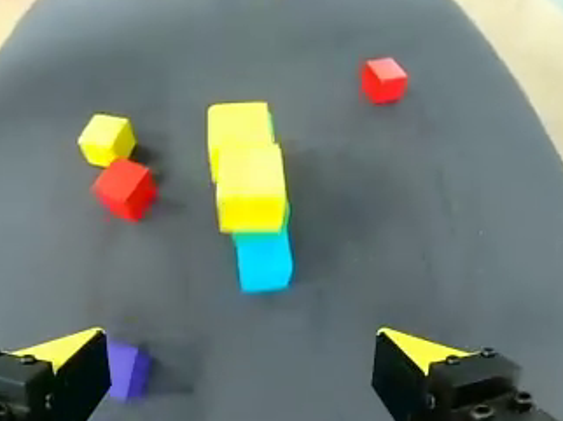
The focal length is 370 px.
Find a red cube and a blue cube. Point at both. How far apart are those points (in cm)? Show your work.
Red cube: pixel (125, 187), depth ~ 23.5 cm
Blue cube: pixel (264, 254), depth ~ 21.0 cm
Difference across the image ~ 10.0 cm
Depth difference = 23.5 - 21.0 = 2.5 cm
Total distance = sqrt(difference across the image**2 + depth difference**2) = sqrt(10.0**2 + 2.5**2) = 10.3 cm
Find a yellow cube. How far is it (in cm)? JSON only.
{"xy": [105, 140], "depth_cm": 25.8}
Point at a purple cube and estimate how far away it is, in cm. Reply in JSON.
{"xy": [128, 362], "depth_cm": 17.5}
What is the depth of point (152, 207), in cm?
26.2
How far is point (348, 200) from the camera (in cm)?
26.6
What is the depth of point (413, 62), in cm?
35.9
